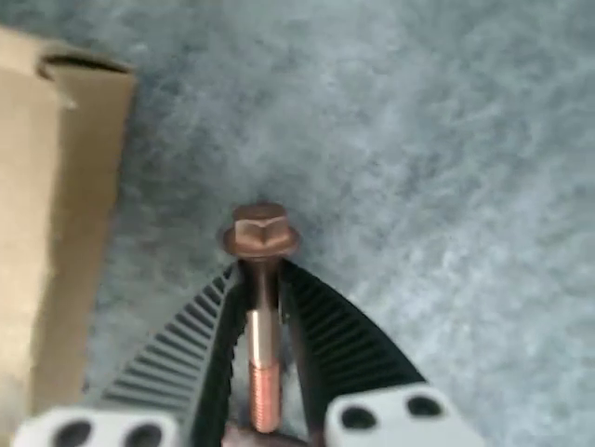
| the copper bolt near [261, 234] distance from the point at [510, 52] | 0.073 m. |
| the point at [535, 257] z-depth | 0.117 m. |
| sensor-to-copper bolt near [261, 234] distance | 0.105 m. |
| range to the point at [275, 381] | 0.124 m. |
